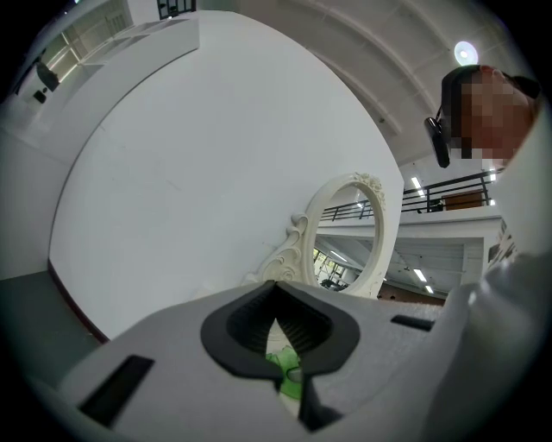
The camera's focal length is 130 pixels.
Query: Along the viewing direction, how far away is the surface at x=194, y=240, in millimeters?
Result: 405 millimeters.
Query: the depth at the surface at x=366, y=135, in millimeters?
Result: 738 millimeters.
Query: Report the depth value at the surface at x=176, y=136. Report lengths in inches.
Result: 15.5 inches.
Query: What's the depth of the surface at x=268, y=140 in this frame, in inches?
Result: 19.9 inches.
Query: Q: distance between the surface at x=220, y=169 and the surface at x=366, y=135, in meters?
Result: 1.012 meters.
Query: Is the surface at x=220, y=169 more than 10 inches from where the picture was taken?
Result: Yes.
